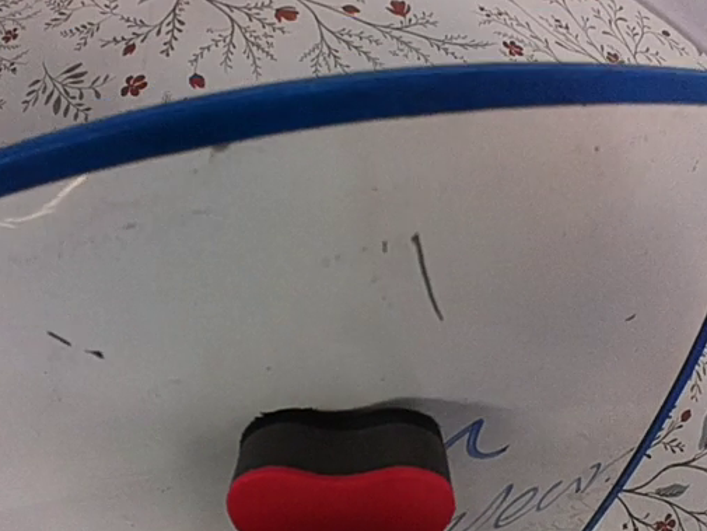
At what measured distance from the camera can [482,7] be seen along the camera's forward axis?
295mm

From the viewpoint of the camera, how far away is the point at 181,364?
2.74 inches

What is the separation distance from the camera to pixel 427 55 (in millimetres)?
275

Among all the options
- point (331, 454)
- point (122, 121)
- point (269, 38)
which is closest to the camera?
point (122, 121)

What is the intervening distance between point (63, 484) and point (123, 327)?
4.9 centimetres

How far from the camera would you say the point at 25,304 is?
0.192ft

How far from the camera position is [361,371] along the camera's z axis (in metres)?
0.08

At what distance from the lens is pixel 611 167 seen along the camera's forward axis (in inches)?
2.68

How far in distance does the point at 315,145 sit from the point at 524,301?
0.04m

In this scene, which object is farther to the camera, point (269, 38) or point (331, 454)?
point (269, 38)

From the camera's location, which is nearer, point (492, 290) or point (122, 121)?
point (122, 121)

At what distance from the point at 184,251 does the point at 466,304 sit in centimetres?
4.4

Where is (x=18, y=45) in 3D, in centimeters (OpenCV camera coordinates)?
(-23.0, -15.5, 25.0)

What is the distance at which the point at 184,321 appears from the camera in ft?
0.22

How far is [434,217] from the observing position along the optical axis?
0.07 meters

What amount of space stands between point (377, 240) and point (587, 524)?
164 mm

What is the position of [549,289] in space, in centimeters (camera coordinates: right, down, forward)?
(3.4, 0.4, 7.9)

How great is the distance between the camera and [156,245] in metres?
0.06

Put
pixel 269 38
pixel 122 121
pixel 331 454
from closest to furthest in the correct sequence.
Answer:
1. pixel 122 121
2. pixel 331 454
3. pixel 269 38

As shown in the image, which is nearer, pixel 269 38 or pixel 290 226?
pixel 290 226

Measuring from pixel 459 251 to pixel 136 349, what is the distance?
0.167 feet

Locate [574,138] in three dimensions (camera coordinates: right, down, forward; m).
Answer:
(0.033, -0.019, 0.064)

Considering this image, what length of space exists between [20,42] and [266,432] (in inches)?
13.09
